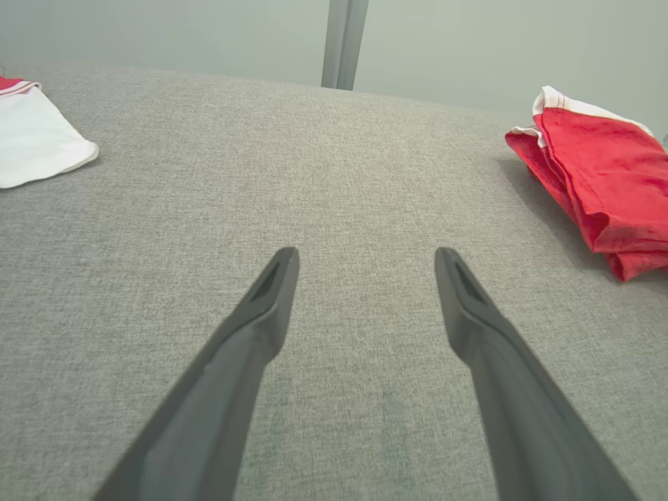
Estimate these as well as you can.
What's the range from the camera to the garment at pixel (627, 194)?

21.6 cm

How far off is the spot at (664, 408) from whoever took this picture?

16.3 cm

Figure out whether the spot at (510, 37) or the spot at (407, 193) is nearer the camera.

the spot at (407, 193)

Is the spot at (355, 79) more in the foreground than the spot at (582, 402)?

nope

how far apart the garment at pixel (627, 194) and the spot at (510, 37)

64.4 cm

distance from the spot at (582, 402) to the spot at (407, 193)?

15.8 cm

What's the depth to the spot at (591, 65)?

73.8 cm

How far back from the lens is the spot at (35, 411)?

12.8 cm

